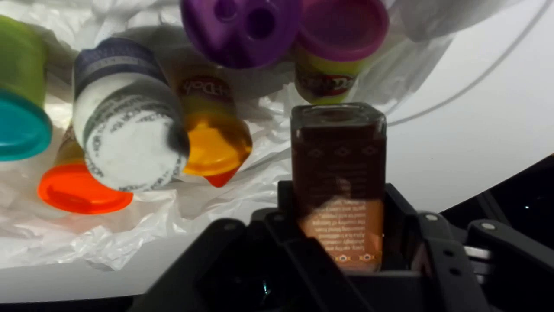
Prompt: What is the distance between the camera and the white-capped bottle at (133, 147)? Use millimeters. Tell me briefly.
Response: The white-capped bottle at (133, 147) sits 129mm from the camera.

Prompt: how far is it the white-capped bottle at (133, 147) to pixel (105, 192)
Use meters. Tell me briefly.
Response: The segment joining the white-capped bottle at (133, 147) and pixel (105, 192) has a length of 0.095m.

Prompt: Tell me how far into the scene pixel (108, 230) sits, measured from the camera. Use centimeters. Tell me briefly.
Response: The camera sees pixel (108, 230) at a depth of 22.9cm.

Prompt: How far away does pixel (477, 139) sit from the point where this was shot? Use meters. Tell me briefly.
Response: The estimated depth of pixel (477, 139) from the camera is 0.362m.

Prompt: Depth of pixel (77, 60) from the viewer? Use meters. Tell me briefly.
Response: The estimated depth of pixel (77, 60) from the camera is 0.168m.

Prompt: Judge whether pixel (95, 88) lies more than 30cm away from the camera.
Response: Nope.

